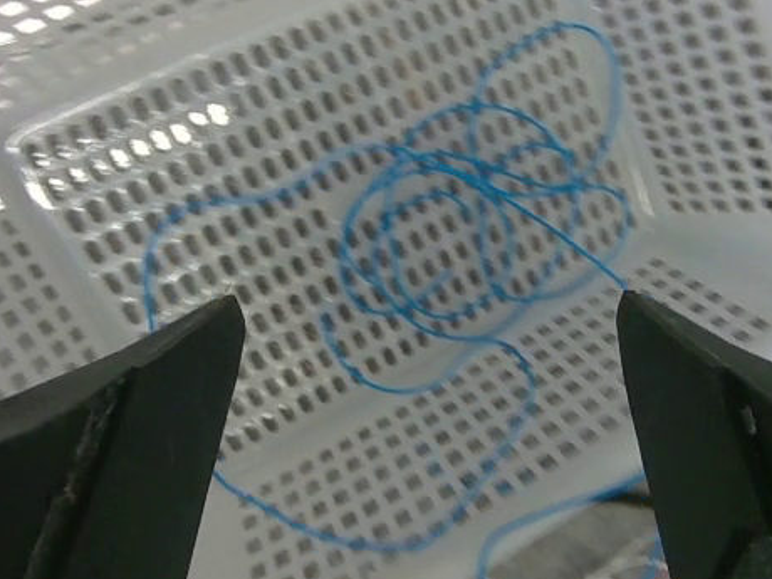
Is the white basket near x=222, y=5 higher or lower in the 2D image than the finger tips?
higher
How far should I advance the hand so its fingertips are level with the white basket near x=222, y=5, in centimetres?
17.1 centimetres
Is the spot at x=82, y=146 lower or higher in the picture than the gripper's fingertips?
higher
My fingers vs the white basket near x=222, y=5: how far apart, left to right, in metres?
left 0.089 metres
